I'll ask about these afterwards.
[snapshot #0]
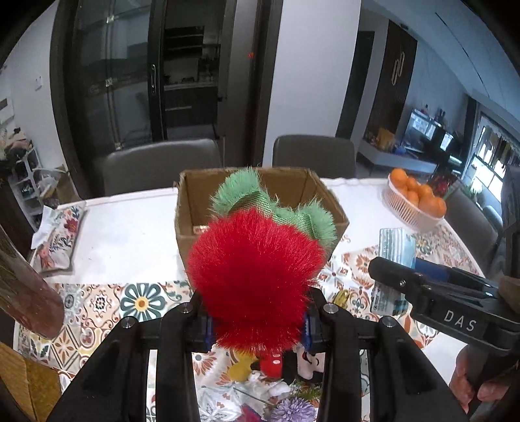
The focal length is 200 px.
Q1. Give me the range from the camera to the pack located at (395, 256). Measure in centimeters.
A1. 13cm

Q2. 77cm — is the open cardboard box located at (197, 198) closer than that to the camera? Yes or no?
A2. yes

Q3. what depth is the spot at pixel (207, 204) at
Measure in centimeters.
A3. 37cm

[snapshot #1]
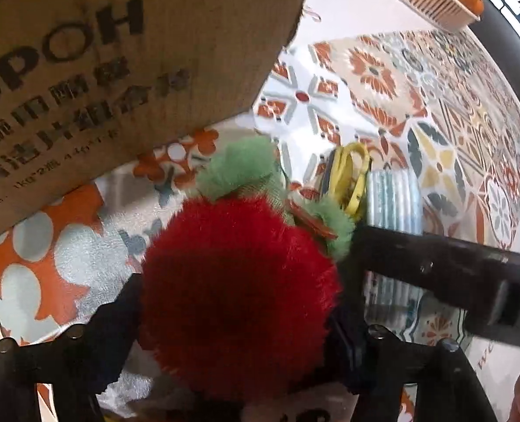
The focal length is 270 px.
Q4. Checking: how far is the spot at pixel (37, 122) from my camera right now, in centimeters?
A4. 6cm

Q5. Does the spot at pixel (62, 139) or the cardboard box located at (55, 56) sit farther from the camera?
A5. the spot at pixel (62, 139)

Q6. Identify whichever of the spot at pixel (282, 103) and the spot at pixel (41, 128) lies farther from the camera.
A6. the spot at pixel (282, 103)

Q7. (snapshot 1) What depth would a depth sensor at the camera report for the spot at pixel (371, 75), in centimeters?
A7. 20cm

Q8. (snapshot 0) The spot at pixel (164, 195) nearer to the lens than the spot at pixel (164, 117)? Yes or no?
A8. yes

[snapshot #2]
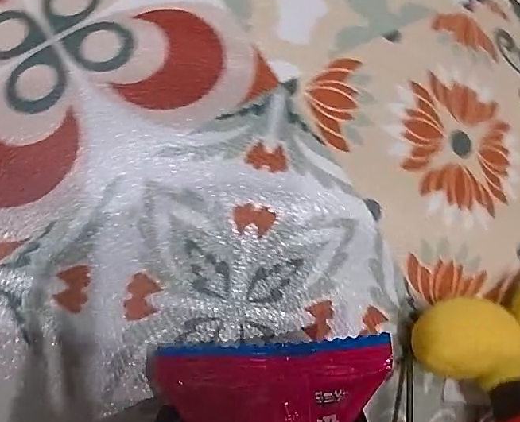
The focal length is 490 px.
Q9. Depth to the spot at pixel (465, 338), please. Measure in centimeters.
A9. 13cm

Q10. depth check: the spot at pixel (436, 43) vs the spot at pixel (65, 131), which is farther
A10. the spot at pixel (436, 43)

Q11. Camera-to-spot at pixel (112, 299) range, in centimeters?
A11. 12cm

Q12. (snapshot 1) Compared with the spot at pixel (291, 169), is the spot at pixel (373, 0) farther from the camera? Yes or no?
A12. yes

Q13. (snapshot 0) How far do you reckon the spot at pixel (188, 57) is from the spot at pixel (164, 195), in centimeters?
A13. 328cm

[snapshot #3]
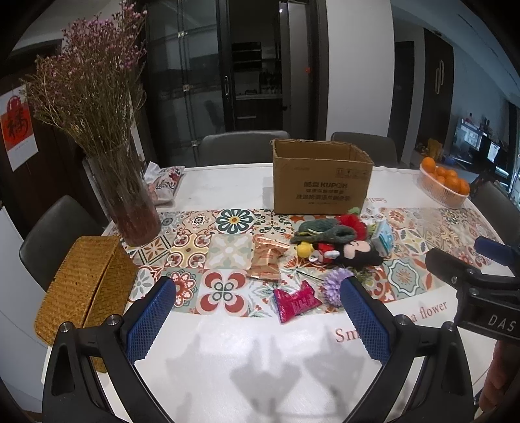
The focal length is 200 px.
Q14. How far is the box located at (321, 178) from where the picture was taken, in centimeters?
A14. 42cm

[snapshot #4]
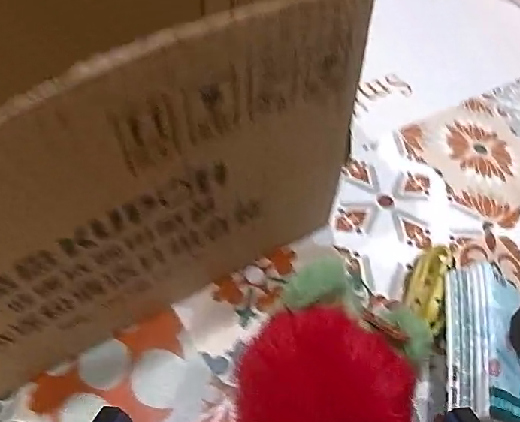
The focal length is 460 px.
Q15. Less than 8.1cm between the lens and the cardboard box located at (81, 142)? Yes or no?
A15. no

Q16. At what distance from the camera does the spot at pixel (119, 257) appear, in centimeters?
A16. 18cm

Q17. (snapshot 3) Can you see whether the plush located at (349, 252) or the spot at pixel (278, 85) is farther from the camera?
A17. the spot at pixel (278, 85)

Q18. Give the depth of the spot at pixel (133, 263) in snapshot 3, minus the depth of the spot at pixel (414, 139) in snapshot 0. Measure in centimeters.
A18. -206cm

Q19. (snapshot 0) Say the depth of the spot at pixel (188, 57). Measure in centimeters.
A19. 230cm

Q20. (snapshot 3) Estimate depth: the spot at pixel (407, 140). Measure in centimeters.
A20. 225cm

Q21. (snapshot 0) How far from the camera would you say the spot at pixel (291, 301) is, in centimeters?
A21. 8cm

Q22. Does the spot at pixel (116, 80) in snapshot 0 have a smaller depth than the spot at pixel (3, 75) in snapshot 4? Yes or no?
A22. no

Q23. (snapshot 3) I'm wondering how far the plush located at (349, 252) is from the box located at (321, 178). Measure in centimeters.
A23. 18cm

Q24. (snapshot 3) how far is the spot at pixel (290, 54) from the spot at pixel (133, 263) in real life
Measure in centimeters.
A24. 176cm

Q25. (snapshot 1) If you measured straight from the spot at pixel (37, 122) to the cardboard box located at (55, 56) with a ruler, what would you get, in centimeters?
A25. 3cm

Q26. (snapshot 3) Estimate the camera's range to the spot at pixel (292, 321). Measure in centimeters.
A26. 29cm

